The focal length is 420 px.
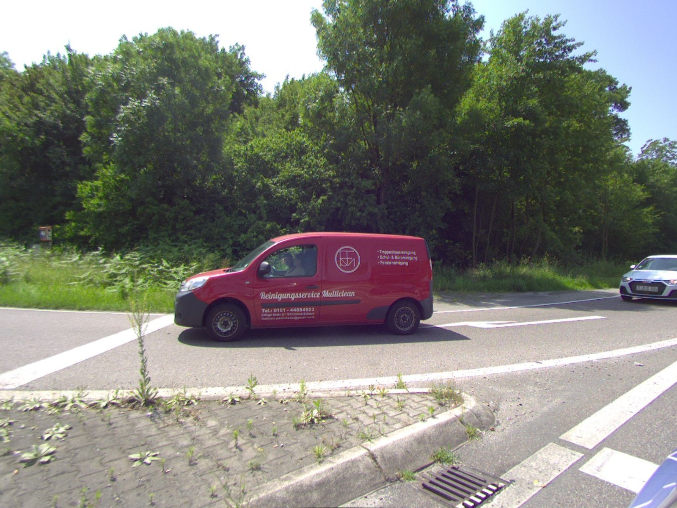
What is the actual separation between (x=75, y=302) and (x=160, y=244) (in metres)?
4.58

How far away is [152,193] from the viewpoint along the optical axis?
15392 mm

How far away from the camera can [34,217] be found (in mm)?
21385

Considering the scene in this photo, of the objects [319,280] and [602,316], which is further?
[602,316]

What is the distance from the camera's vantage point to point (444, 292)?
13.7 metres

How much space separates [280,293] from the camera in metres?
6.90

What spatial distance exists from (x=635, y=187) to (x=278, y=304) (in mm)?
44617

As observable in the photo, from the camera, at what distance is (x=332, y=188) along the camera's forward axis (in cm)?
1585

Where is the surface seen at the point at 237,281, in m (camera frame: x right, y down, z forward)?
(-1.61, 0.42, 6.73)

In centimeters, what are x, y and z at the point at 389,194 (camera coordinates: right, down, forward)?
(219, -244, 1784)

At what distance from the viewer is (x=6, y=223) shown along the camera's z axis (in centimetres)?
2085

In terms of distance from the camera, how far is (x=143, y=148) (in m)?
15.0

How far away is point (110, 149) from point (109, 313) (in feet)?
32.5

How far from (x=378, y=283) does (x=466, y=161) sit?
17884mm

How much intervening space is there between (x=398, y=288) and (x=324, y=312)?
1392 mm

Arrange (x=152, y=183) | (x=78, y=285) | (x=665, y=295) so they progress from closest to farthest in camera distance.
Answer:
(x=78, y=285), (x=665, y=295), (x=152, y=183)

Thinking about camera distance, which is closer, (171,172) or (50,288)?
(50,288)

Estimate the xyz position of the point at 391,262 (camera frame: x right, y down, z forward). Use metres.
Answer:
(0.94, 0.14, 7.47)

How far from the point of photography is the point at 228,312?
22.1ft

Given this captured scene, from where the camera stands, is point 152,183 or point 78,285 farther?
point 152,183

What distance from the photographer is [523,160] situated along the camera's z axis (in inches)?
846

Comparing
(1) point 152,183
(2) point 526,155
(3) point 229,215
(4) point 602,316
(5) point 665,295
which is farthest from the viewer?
(2) point 526,155

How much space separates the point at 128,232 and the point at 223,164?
5.73m
